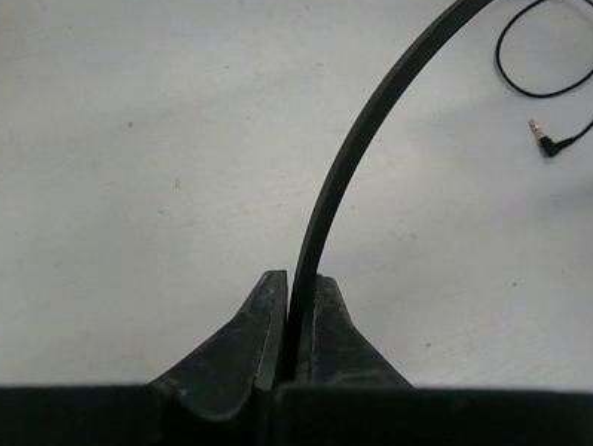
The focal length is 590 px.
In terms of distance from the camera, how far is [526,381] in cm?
35.1

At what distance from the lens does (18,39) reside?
0.351 m

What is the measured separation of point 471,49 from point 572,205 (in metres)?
0.121

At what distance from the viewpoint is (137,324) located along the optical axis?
33.5 cm

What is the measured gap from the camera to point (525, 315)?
0.356m

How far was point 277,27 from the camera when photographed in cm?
36.7

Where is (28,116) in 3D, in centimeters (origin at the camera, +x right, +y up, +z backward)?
(-15.6, 6.2, -34.6)

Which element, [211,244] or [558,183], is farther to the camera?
[558,183]

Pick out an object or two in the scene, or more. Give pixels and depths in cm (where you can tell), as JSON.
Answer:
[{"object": "plug", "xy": [540, 133], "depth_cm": 37.2}, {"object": "thin headband", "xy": [412, 54]}]

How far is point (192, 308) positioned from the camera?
1.113 ft

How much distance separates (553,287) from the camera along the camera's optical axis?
1.181ft

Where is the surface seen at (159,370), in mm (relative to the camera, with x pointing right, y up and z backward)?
(-77, -84, -333)

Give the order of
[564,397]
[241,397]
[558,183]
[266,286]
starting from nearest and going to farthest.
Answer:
[564,397]
[241,397]
[266,286]
[558,183]

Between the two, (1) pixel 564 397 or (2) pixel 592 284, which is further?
(2) pixel 592 284

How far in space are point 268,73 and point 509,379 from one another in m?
0.239

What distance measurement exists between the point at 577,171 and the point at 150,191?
27.1cm

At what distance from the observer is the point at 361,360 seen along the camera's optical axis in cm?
8.9

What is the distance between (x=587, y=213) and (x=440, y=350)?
13.3 centimetres
